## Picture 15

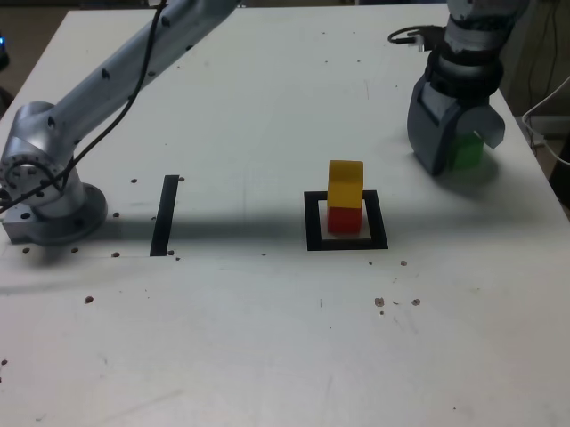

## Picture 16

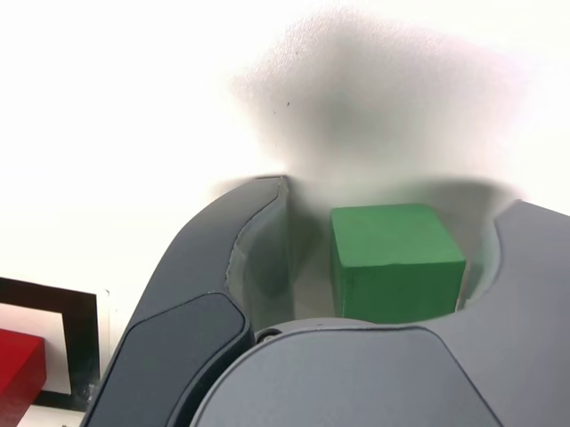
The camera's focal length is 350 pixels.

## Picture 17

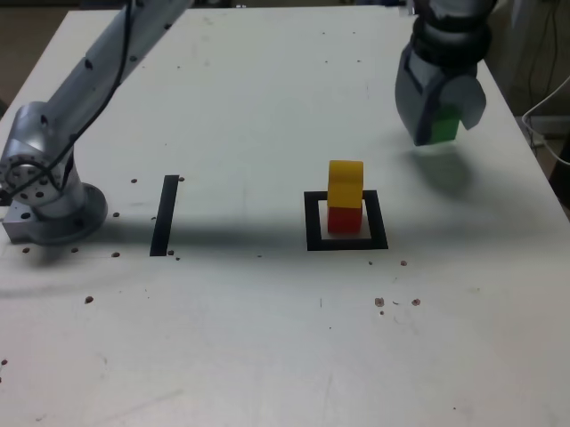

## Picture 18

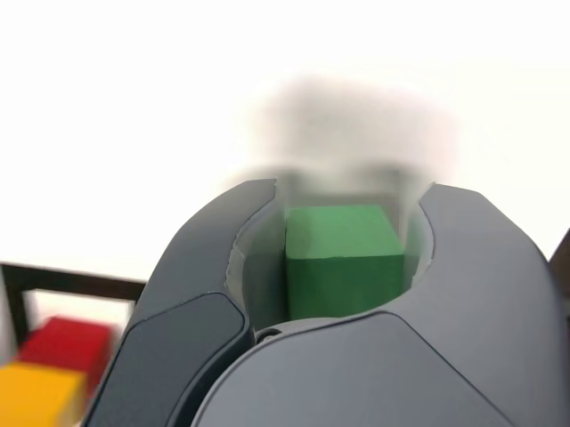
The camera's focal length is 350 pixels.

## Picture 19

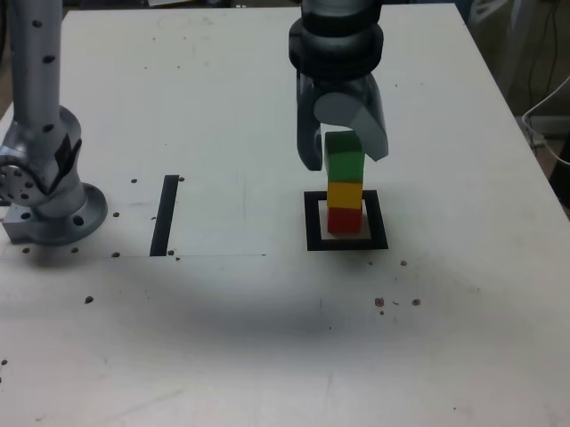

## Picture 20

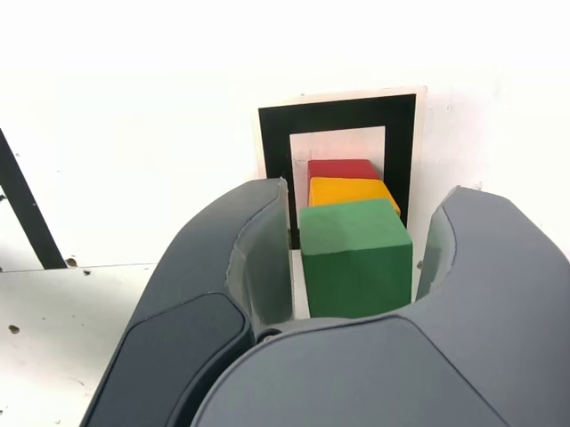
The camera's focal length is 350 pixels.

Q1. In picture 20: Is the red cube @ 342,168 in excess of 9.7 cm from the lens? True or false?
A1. true

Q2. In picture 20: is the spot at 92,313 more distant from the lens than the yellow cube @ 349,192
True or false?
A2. true

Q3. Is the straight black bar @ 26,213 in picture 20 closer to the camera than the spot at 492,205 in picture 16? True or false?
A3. false

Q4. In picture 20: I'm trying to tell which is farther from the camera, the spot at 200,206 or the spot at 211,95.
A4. the spot at 200,206

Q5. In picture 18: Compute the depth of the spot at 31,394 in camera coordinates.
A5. 17.2 cm

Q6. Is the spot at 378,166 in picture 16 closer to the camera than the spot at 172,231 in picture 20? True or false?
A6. true

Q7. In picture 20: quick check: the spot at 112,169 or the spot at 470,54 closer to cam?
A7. the spot at 470,54

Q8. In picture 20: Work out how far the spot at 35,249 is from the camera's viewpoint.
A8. 27.0 cm

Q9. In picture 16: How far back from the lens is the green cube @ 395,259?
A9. 11.2 cm

